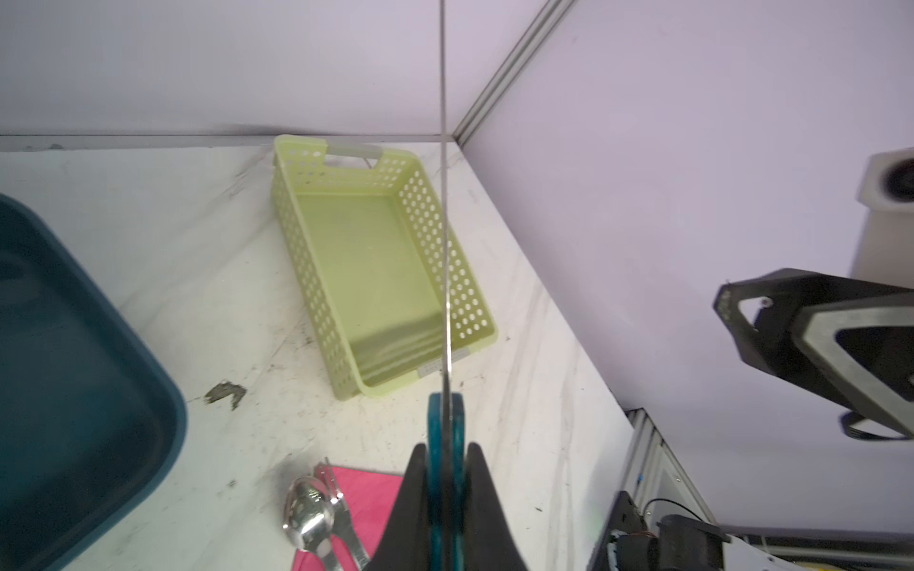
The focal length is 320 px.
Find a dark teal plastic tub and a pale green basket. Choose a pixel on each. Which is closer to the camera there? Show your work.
Dark teal plastic tub: pixel (93, 415), depth ≈ 24.5 cm
Pale green basket: pixel (360, 219), depth ≈ 48.2 cm
Comparison: 24.5 < 48.2
Answer: dark teal plastic tub
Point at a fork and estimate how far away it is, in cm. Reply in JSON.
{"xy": [344, 530], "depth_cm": 30.6}
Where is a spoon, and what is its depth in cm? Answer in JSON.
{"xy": [309, 510], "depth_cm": 28.3}
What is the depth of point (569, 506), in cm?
48.1
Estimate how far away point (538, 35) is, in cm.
61.1
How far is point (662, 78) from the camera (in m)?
0.525
